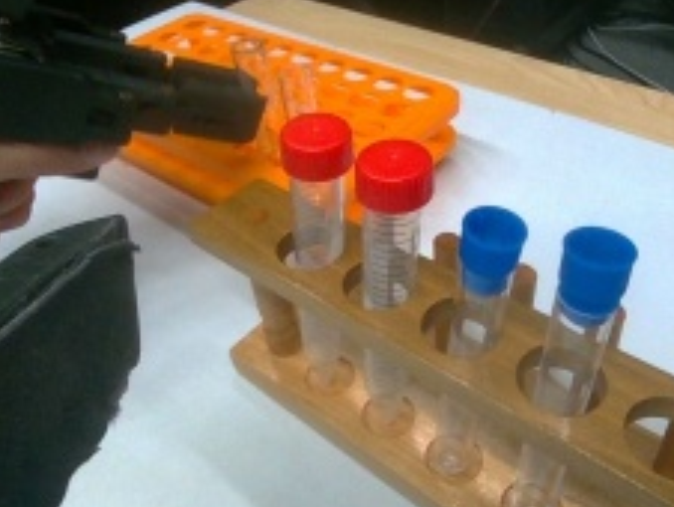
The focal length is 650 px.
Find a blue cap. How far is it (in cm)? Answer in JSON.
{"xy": [493, 240], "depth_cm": 15.8}
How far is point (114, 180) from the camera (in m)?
0.407
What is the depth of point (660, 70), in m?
1.741
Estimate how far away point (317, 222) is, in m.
0.196
